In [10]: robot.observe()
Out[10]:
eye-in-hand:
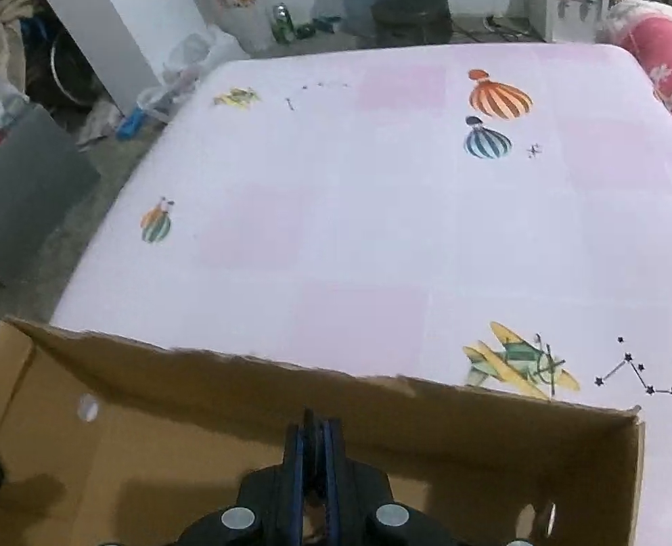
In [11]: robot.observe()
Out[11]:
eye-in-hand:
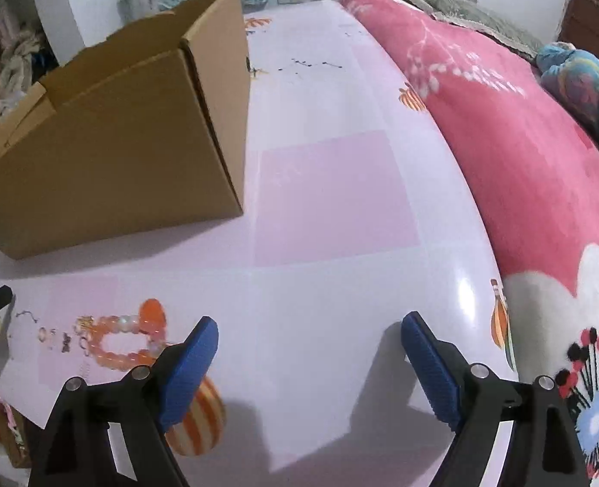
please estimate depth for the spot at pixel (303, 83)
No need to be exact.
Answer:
9 inches.
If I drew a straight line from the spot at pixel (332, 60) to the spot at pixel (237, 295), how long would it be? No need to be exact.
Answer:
11 inches.
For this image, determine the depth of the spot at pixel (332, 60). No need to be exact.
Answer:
10 inches.
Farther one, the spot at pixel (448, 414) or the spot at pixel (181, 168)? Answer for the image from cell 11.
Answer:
The spot at pixel (181, 168).
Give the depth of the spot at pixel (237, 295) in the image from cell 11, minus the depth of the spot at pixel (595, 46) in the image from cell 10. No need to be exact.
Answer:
-9 inches.
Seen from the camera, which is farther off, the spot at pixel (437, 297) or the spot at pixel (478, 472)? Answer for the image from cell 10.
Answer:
The spot at pixel (437, 297).
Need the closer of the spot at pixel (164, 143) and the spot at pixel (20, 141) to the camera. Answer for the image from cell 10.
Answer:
The spot at pixel (164, 143).
